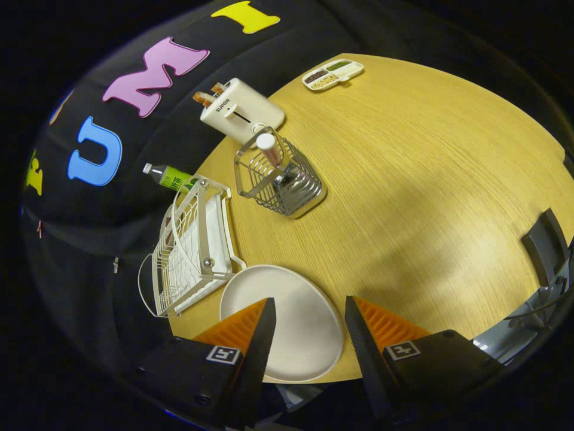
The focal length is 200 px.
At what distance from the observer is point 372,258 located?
0.179 metres

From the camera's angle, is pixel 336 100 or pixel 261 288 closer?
pixel 261 288

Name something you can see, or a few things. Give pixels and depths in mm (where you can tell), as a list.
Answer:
- white toaster [242,111]: 324 mm
- wooden table [430,197]: 157 mm
- white wire dish rack [191,252]
- white plate [287,323]: 212 mm
- green bottle [170,176]: 440 mm
- divided snack tray [333,73]

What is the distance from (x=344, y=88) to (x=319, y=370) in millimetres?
540

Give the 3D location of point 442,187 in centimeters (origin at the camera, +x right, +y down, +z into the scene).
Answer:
(15.6, -3.6, 15.1)

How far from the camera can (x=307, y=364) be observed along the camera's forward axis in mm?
170

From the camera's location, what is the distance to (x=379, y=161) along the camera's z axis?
0.210m

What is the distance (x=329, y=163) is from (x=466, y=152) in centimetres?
18.6

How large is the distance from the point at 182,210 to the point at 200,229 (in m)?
0.198

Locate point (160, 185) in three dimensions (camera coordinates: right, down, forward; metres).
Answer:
(-0.556, -0.152, 0.718)

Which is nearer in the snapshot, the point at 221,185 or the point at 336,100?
the point at 336,100

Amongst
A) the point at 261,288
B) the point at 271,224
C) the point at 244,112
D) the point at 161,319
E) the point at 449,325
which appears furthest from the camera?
the point at 161,319

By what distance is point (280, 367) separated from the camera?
0.189 metres

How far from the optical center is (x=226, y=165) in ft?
1.614

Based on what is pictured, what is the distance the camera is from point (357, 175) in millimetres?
225

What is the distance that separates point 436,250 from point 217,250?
1.144 ft

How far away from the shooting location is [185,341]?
2.57 inches

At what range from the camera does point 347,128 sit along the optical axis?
26.5 centimetres
